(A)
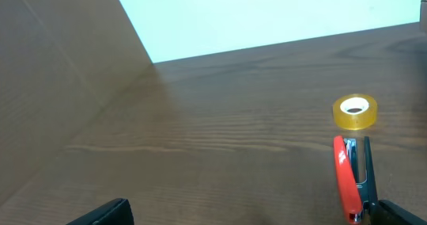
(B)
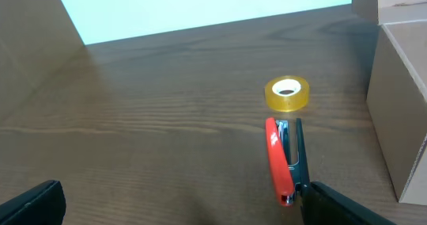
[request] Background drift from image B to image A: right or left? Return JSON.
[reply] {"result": "right"}
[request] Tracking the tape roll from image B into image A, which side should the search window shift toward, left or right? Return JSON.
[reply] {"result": "right"}
